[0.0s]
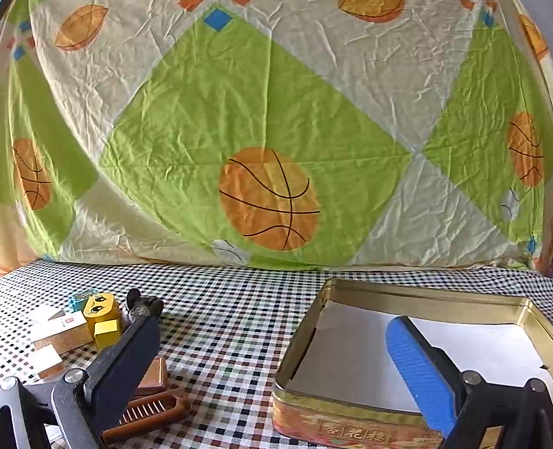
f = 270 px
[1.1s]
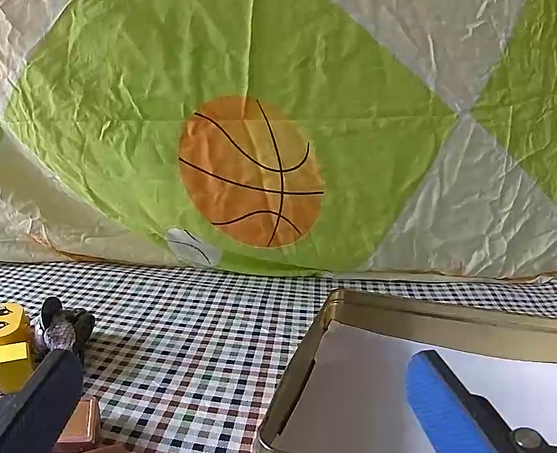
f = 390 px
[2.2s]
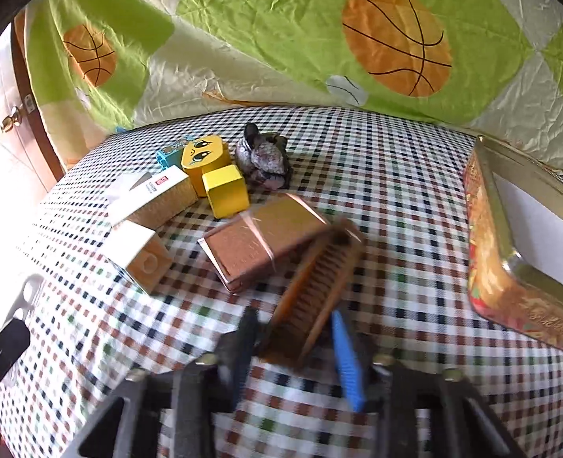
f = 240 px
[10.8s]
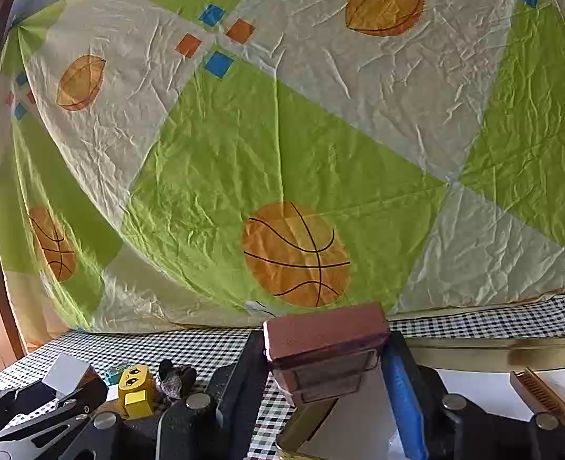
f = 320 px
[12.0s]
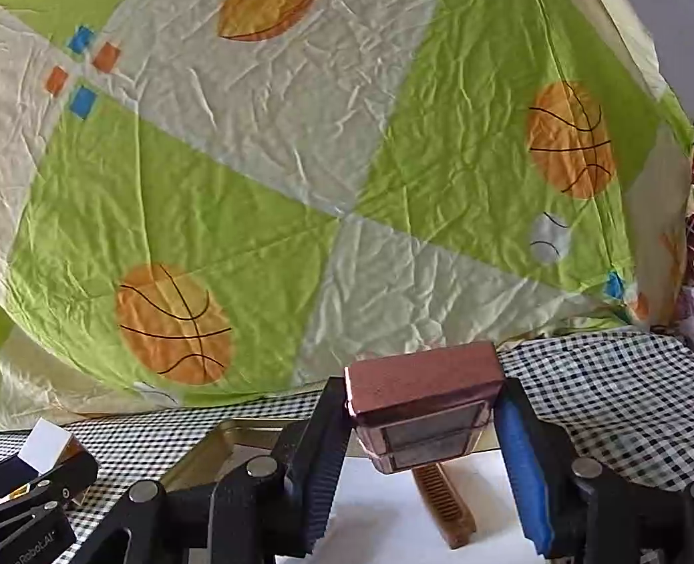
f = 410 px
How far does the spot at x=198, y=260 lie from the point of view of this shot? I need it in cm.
46.9 cm
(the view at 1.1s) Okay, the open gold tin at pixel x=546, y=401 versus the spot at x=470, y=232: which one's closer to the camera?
the open gold tin at pixel x=546, y=401
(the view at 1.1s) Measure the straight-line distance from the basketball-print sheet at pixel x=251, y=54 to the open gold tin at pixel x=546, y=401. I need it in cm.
42.1 cm
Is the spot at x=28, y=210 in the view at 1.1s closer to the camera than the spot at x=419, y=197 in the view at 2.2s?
no
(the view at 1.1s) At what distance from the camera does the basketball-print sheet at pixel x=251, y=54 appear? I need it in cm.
37.9 cm
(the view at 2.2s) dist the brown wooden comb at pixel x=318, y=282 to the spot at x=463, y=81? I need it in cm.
35.4 cm
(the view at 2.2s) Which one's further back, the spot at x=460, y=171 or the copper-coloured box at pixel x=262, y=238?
the spot at x=460, y=171
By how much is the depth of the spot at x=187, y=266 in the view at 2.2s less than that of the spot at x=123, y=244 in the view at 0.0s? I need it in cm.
30.3 cm
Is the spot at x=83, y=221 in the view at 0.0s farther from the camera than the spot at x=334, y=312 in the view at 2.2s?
yes
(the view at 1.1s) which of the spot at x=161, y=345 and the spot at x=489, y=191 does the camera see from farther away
the spot at x=489, y=191
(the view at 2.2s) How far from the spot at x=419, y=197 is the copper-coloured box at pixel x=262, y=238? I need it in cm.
14.7 cm
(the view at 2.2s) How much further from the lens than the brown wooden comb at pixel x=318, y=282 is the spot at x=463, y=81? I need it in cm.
9.8 cm
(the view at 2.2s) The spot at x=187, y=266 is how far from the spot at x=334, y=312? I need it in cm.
10.2 cm
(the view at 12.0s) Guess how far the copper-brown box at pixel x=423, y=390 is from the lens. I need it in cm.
10.2 cm
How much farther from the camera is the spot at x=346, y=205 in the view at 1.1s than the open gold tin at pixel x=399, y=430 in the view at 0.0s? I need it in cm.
30.2 cm
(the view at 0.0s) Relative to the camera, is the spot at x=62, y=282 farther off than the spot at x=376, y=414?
yes
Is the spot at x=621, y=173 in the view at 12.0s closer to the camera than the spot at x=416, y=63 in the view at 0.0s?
no
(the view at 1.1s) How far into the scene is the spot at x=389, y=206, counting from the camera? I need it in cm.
42.7 cm
